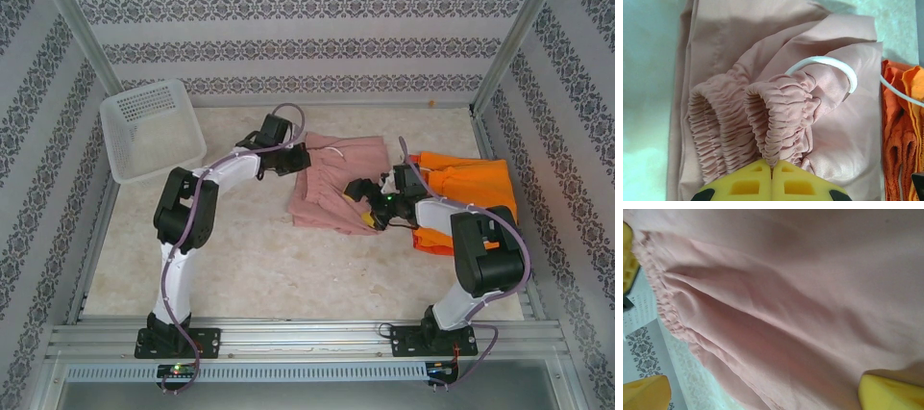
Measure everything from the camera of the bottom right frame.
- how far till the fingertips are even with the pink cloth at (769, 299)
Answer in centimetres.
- roughly 4.1 cm
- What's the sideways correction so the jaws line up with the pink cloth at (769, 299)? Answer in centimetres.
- right by 0.3 cm
